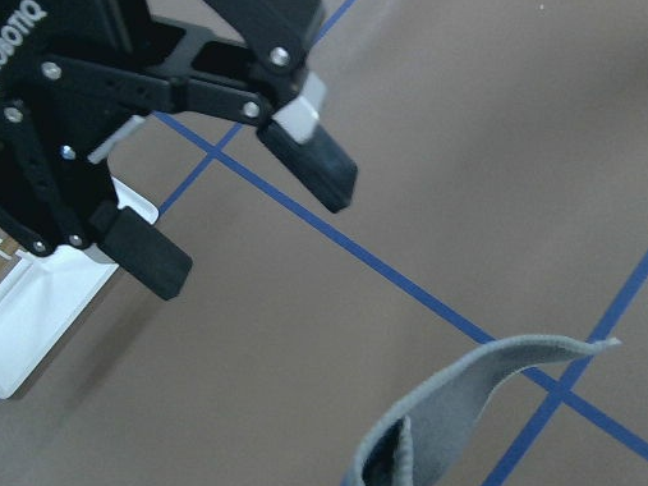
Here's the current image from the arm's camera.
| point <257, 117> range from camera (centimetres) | 19 |
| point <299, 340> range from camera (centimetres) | 51 |
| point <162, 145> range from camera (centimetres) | 66 |
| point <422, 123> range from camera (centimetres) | 57 |
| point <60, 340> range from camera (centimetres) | 59 |
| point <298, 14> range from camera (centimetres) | 17 |
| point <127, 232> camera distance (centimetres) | 25 |
